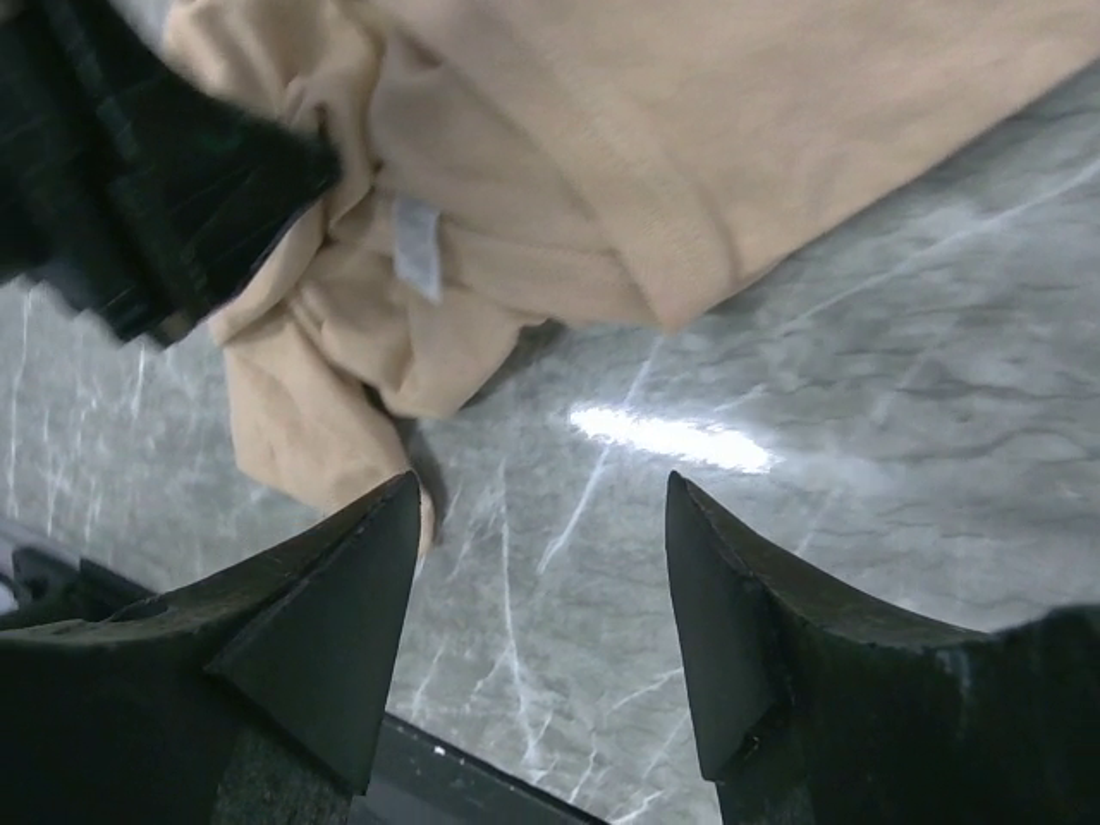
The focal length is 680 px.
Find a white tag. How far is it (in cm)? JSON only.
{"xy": [418, 265], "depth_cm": 22.3}
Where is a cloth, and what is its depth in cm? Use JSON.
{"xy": [621, 158], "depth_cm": 17.3}
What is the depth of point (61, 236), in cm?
15.1
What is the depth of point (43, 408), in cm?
46.9
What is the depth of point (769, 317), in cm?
21.4
